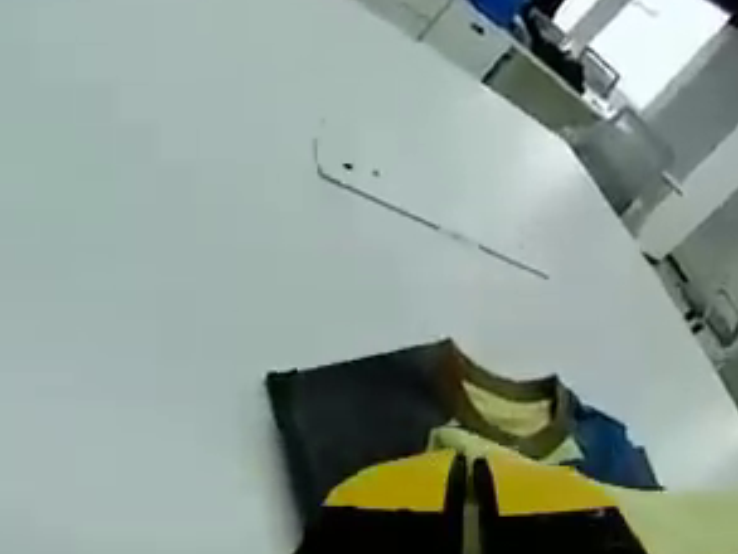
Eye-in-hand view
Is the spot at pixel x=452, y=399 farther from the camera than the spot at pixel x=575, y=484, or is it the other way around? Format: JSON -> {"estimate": "spot at pixel x=452, y=399"}
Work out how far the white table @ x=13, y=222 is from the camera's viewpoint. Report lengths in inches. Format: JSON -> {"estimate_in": 8.5}
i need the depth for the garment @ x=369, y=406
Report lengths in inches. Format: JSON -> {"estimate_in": 10.8}
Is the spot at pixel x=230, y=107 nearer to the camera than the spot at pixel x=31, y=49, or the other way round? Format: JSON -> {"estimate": "spot at pixel x=31, y=49"}
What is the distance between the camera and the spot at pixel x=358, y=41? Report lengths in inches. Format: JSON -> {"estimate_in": 28.5}
